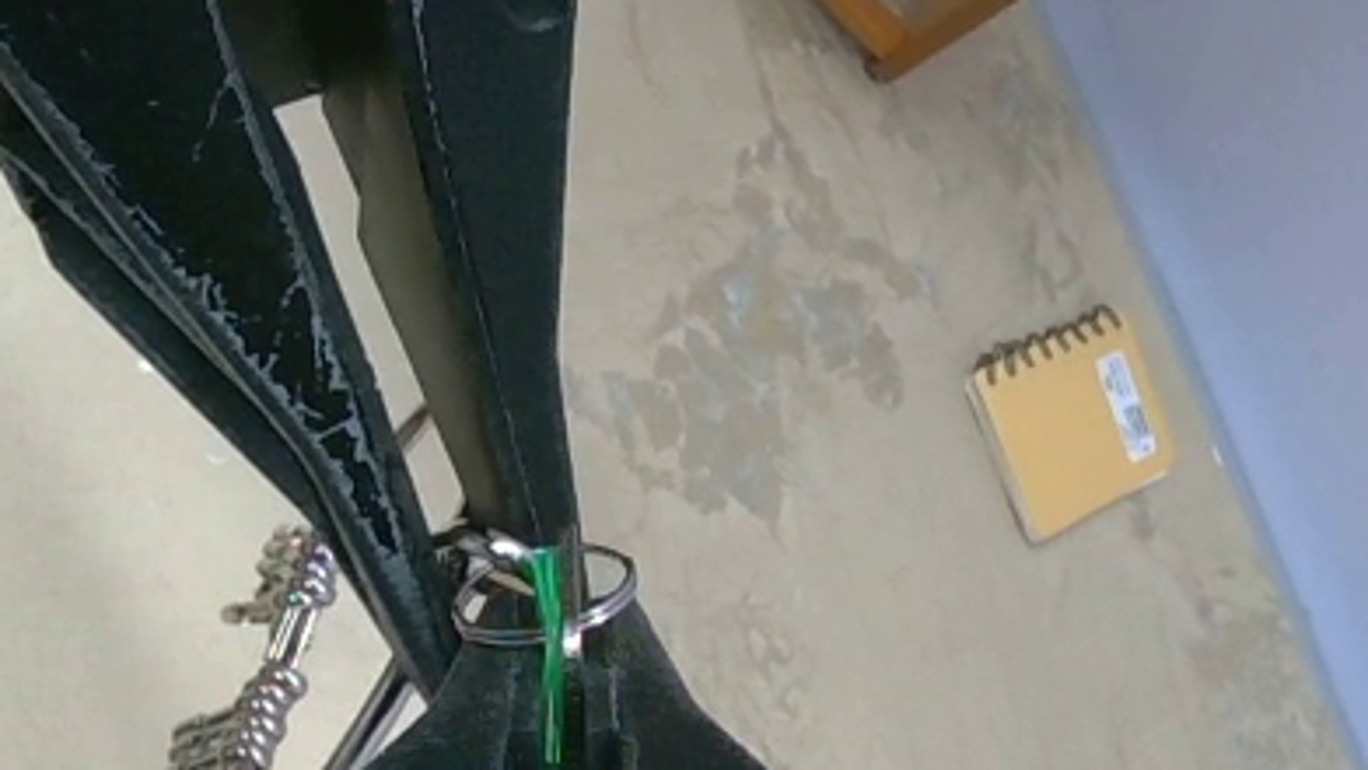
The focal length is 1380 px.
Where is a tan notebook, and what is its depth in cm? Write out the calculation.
Location: (1068, 414)
Edges: (1039, 334), (1107, 506)
Size in pixels = √((1107 - 1039)² + (506 - 334)²) = 185 px
True size ≈ 8.4 cm
Depth = focal length · true size / size in pixels = 1380 · 8.4 / 185 = 62.7 cm
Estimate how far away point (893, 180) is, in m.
0.612
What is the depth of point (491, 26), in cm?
12.0
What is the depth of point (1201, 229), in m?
0.686
